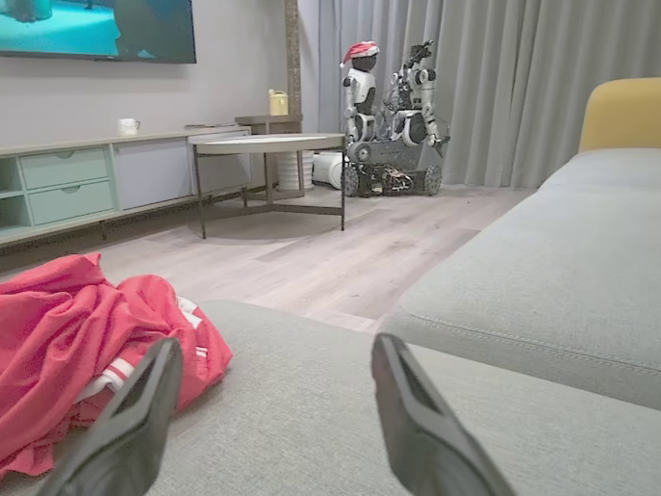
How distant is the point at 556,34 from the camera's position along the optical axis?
339.1cm

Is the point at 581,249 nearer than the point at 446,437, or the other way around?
the point at 446,437

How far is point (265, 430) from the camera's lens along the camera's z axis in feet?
1.036

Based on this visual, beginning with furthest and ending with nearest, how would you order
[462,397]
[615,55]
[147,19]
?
[615,55]
[147,19]
[462,397]

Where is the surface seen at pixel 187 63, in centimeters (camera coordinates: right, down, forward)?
(-85.0, -108.3, 287.3)

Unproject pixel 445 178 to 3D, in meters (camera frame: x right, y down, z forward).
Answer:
(0.864, -0.512, 3.866)

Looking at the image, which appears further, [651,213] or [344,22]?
[344,22]

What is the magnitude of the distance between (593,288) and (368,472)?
478 millimetres

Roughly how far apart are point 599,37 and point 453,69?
0.887 metres

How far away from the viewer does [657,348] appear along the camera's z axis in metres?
0.522

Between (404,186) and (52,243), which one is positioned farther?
(404,186)

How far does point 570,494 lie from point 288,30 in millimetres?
3732

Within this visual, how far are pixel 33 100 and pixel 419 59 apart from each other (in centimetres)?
242.3

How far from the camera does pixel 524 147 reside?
359.7cm

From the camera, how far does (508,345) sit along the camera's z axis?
22.49 inches

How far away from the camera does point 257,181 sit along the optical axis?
3177mm

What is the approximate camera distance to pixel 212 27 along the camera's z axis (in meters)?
3.105

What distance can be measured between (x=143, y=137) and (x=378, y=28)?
2.314 m

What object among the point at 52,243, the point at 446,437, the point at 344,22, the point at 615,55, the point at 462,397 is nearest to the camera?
the point at 446,437

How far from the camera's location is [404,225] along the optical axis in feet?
8.373

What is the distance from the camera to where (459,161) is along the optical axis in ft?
12.481

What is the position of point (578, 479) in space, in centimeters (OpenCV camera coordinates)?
(14.5, 13.5, 27.8)

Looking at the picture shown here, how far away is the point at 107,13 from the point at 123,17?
0.096 metres
